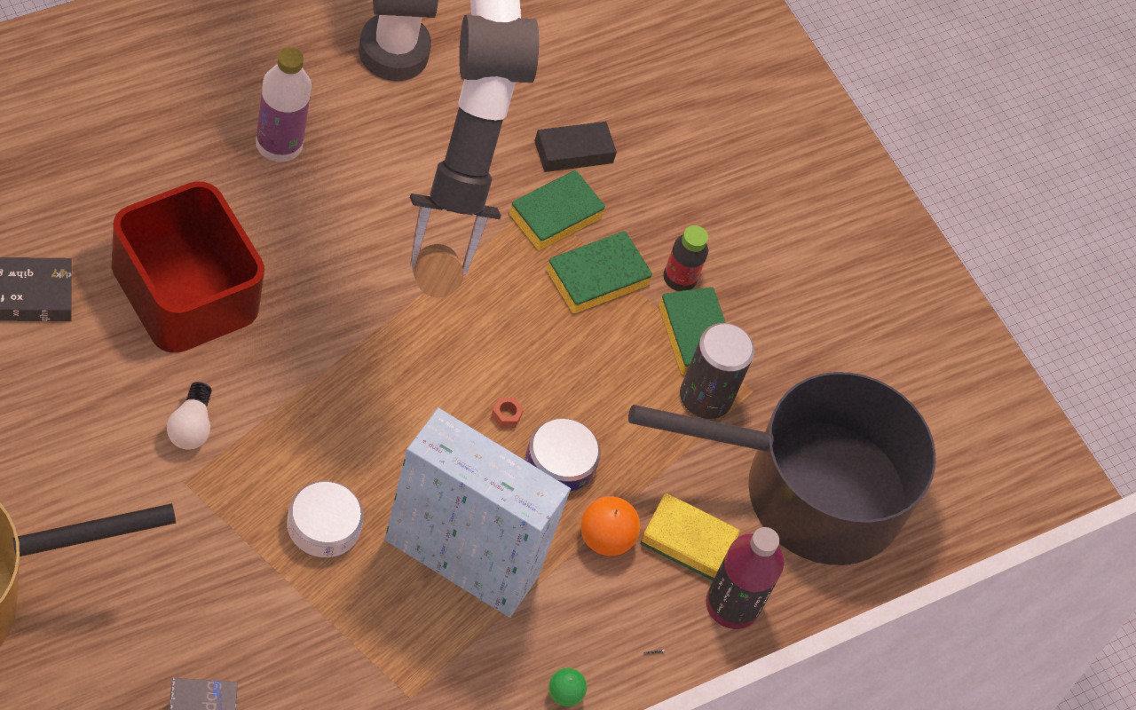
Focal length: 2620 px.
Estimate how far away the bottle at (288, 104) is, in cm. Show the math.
Real size ≈ 5.6 cm
Endpoints: (261, 101), (308, 107)
Size in the image = sqrt((308 - 261)^2 + (107 - 101)^2) = 47 px
Distance from the camera = focal length * real size / size in the image = 2620 * 5.6 / 47 = 312.2 cm
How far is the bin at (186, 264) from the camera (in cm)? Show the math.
Real size ≈ 18.3 cm
Endpoints: (148, 198), (226, 333)
Size in the image = sqrt((226 - 148)^2 + (333 - 198)^2) = 156 px
Distance from the camera = focal length * real size / size in the image = 2620 * 18.3 / 156 = 307.3 cm
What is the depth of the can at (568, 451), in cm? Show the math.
Real size ≈ 8.4 cm
Endpoints: (536, 429), (594, 469)
Size in the image = sqrt((594 - 536)^2 + (469 - 429)^2) = 70 px
Distance from the camera = focal length * real size / size in the image = 2620 * 8.4 / 70 = 314.4 cm
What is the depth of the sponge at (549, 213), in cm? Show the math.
Real size ≈ 10.6 cm
Endpoints: (521, 228), (593, 191)
Size in the image = sqrt((593 - 521)^2 + (228 - 191)^2) = 81 px
Distance from the camera = focal length * real size / size in the image = 2620 * 10.6 / 81 = 342.9 cm
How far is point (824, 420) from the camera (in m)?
3.178
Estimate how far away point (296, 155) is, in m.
3.258
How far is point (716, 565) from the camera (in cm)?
303.0
